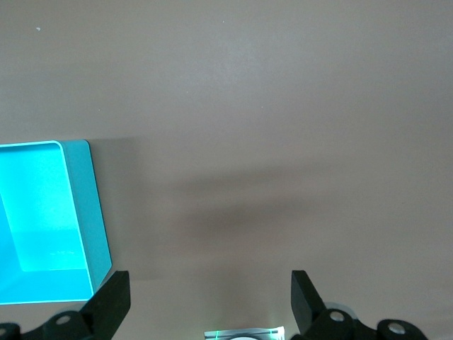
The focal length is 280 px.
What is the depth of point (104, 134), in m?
0.562
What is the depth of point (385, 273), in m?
0.620
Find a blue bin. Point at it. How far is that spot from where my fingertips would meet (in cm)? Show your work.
Where the fingertips would meet: pixel (211, 276), depth ≈ 16.4 cm
Blue bin: pixel (55, 260), depth ≈ 63.5 cm
Forward = object depth - fingertip depth = 63.5 - 16.4 = 47.1 cm
Right of the fingertips ≈ -39.4 cm
Down from the fingertips ≈ 14.1 cm
Total distance = √(forward² + right² + down²) = √(47.1² + (-39.4)² + 14.1²) = 63.0 cm
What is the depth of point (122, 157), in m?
0.573
